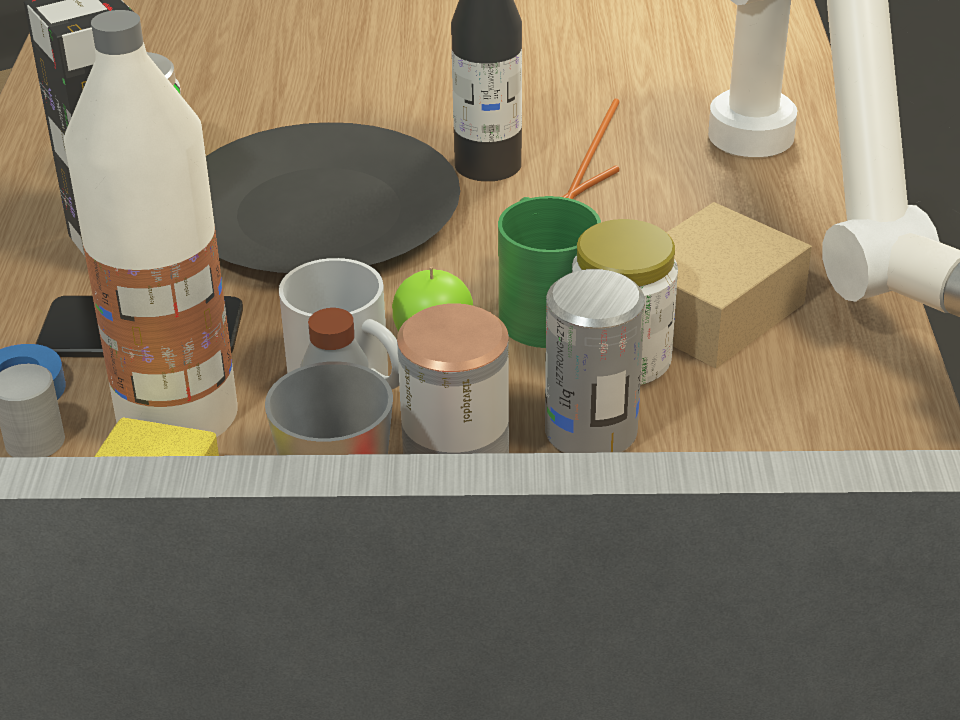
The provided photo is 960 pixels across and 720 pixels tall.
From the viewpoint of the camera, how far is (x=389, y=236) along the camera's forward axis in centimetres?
139.3

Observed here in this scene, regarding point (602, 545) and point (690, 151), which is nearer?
point (602, 545)

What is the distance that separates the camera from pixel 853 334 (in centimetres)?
128.8

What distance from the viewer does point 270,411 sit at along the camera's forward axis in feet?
3.467

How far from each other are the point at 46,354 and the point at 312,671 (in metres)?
0.732

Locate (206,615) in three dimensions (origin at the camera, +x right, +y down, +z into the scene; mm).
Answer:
(-91, 85, 560)

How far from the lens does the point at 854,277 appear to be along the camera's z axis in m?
1.236

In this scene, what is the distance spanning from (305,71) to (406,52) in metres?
0.105

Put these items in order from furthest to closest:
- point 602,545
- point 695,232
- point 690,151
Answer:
point 690,151
point 695,232
point 602,545

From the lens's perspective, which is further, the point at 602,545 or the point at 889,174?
the point at 889,174

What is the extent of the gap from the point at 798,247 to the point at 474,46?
12.76 inches

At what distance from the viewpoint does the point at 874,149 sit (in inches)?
48.83

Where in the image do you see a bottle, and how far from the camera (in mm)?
(149, 237), 1081 mm

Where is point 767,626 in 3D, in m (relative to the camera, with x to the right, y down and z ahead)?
(0.096, 0.089, 0.562)

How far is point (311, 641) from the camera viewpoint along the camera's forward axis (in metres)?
0.567

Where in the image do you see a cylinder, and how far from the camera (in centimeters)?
(29, 412), 115.6 centimeters

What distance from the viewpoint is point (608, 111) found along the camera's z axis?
1.559 m

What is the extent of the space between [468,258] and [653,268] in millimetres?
241

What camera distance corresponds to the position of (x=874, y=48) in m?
1.251
